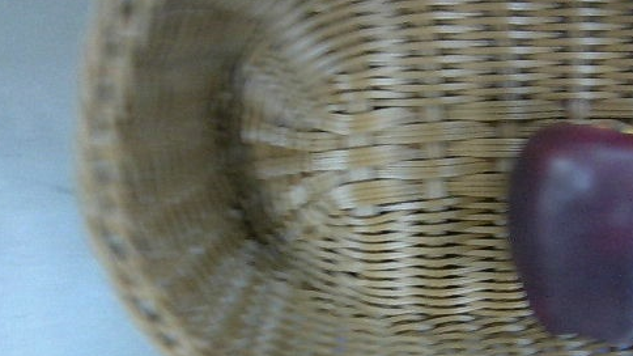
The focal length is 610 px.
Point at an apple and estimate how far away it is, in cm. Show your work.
Location: (614, 207)
Endpoints: (598, 337), (620, 131)
Apparent size = sqrt((620 - 598)**2 + (337 - 131)**2) = 207 px
Actual size ~ 8.2 cm
Distance from the camera = focal length * actual size / apparent size = 610 * 8.2 / 207 = 24.2 cm
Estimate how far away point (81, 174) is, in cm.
20.1
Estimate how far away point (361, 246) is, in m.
0.28
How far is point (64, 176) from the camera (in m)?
0.26
